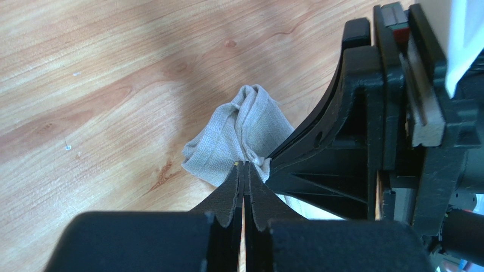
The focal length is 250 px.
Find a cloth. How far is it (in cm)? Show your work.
Pixel: (247, 129)
Opposite edges: (209, 182), (276, 102)
Size in the image = √((276 − 209)² + (182 − 102)²) = 104 px
Physical size ≈ 7.5 cm
Distance = focal length × physical size ÷ size in the image = 250 × 7.5 ÷ 104 = 18.0 cm
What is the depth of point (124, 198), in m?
0.162
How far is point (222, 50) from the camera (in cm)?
19.0
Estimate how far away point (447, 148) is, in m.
0.074
